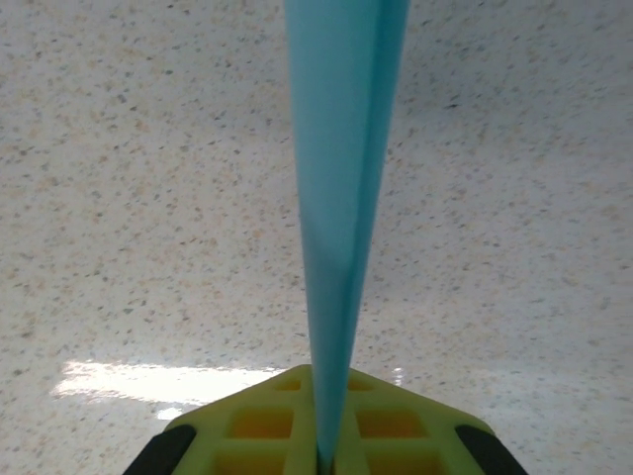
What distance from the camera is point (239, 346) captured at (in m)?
0.221

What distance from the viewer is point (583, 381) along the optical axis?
9.45 inches

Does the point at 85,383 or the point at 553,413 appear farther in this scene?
the point at 553,413

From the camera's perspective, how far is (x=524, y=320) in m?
0.232

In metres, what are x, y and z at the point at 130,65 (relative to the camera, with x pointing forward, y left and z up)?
(0.198, 0.097, 0.091)

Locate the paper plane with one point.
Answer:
(341, 178)

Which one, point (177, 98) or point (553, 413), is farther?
point (553, 413)

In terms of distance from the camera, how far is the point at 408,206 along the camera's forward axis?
0.715 feet

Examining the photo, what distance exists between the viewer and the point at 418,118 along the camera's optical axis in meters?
0.212

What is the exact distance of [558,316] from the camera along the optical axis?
233 millimetres

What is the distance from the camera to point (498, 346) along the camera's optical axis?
0.233 metres

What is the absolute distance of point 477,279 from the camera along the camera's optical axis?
0.743ft

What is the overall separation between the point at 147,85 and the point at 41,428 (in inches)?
7.95

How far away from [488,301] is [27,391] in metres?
0.270

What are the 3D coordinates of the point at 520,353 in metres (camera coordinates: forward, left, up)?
(0.234, -0.124, -0.069)

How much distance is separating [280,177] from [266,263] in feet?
0.158

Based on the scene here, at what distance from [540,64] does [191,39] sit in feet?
0.622

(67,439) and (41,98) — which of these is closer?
(41,98)
